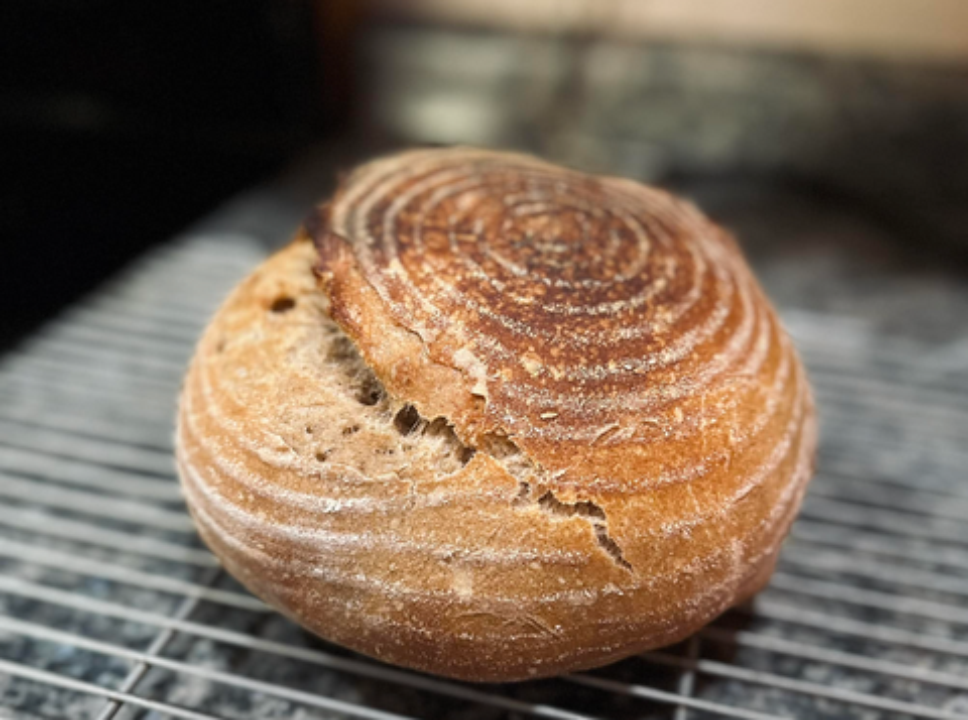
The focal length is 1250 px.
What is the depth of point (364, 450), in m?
0.40
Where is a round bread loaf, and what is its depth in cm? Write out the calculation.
Pixel: (499, 422)
Edge pixels: (178, 422), (813, 422)
Span in pixels = 813 - 178 = 635 px
Physical span ≈ 20.5 cm
Depth = focal length * physical span / span in pixels = 1250 * 20.5 / 635 = 40.4 cm
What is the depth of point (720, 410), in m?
0.41
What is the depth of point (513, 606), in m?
0.38
